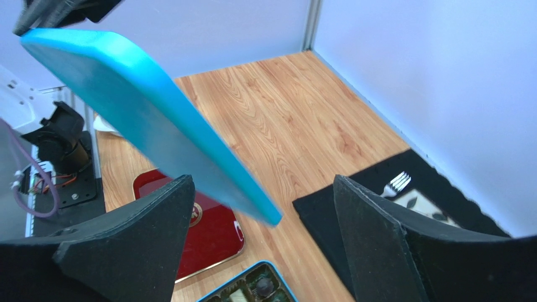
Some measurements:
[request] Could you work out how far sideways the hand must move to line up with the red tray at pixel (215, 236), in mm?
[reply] 91 millimeters to the left.
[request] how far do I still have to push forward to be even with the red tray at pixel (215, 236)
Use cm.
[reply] 11.3 centimeters.
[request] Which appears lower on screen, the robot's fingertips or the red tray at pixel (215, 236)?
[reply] The red tray at pixel (215, 236).
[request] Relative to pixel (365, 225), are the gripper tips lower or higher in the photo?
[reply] Higher.
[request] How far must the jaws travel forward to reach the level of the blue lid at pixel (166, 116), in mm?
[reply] 23 millimeters.
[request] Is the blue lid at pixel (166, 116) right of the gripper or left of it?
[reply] Left.
